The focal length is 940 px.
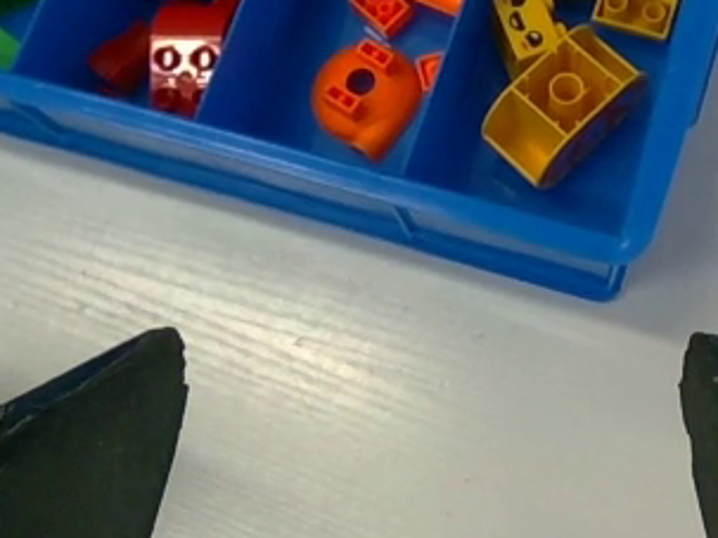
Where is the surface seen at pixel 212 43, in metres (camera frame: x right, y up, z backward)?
(-0.060, 0.093, -0.391)

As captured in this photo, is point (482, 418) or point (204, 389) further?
point (204, 389)

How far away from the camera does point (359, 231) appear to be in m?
0.40

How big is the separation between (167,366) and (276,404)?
0.25 m

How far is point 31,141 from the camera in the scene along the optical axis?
1.447 ft

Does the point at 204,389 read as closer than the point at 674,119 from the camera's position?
No

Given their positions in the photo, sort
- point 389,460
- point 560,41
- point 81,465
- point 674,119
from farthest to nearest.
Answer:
point 389,460
point 560,41
point 674,119
point 81,465

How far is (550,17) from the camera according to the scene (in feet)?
1.22

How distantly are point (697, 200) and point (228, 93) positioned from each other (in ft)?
0.64

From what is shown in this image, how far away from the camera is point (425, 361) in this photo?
38.3 centimetres

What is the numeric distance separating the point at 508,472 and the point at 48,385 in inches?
10.61

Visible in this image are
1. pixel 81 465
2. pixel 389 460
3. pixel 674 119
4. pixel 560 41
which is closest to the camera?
pixel 81 465

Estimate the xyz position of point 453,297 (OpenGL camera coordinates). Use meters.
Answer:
(0.040, -0.012, -0.387)

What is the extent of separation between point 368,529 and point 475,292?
0.341ft

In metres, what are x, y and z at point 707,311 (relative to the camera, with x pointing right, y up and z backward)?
(0.141, -0.017, -0.364)

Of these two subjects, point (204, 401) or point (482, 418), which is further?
point (204, 401)

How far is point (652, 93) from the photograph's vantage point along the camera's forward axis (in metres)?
0.38

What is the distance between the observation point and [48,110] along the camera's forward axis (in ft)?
1.15

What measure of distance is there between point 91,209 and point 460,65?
0.592 feet

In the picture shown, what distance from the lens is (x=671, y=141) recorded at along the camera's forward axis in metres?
0.30

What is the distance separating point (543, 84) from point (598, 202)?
54mm

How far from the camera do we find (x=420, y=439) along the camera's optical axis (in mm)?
376

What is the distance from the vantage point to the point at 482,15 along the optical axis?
0.38m
